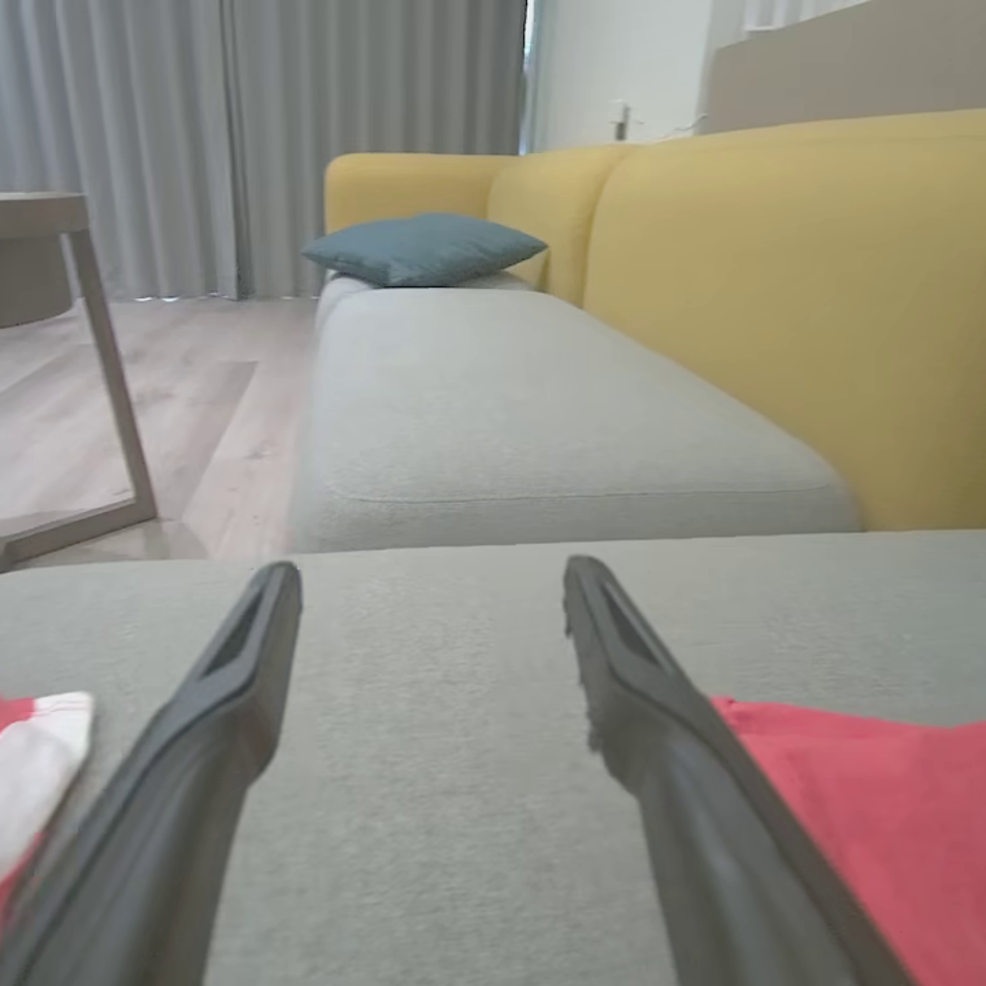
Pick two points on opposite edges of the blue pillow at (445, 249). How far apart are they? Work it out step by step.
Real size ≈ 64.3 cm
Endpoints: (303, 252), (545, 248)
Apparent size = √((545 - 303)² + (252 - 248)²) = 242 px
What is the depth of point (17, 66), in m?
3.018
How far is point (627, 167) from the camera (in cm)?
138.2
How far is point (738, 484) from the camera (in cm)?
63.3
